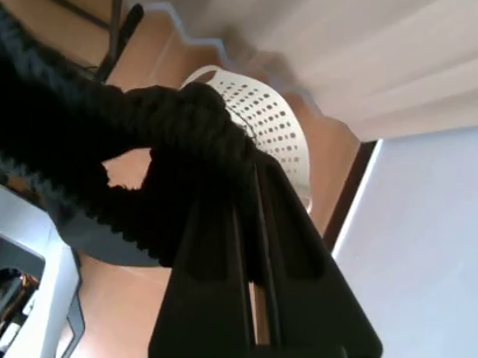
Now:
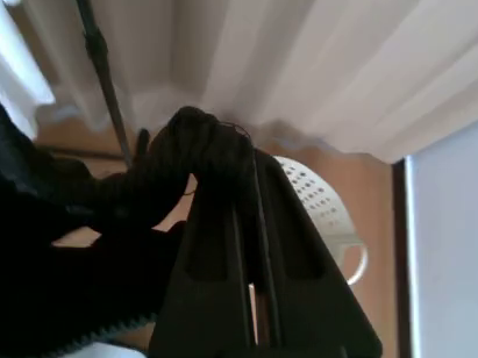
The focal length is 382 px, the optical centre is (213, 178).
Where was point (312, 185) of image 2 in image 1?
[286, 128]
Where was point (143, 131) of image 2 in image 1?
[137, 6]
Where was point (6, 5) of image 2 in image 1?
out of view
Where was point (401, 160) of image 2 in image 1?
[373, 142]
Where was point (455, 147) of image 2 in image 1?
[429, 145]
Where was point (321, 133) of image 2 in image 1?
[314, 84]
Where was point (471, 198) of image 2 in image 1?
[421, 196]
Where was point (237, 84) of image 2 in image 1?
out of view
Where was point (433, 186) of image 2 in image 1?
[391, 174]
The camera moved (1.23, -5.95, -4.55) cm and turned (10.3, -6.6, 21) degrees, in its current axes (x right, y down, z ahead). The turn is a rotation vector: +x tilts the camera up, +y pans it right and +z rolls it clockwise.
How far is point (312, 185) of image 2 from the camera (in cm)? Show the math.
Match in image 1: (286, 128)
Lens distortion: small
Without the rotation = (286, 128) rotated by (-10.3, 6.6, -21) degrees = (320, 164)
Parallax in y = 164 - 185 = -21 px
Pixels from centre = 164 - 178 = -14 px
Depth = (focal length * move down - pixels from centre * move ahead) / parallax = (382 * (-5.95) - (-14) * (-4.55)) / (-21) = (-2272.9 - 63.7) / (-21) = -2336.6 / (-21) = 111.3 cm
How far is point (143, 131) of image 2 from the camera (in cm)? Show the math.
Match in image 1: (137, 6)
Lens distortion: small
Without the rotation = (137, 6) rotated by (-10.3, 6.6, -21) degrees = (144, 112)
Parallax in y = 112 - 131 = -19 px
Pixels from centre = 112 - 178 = -66 px
Depth = (focal length * move down - pixels from centre * move ahead) / parallax = (382 * (-5.95) - (-66) * (-4.55)) / (-19) = (-2272.9 - 300.3) / (-19) = -2573.2 / (-19) = 135.4 cm
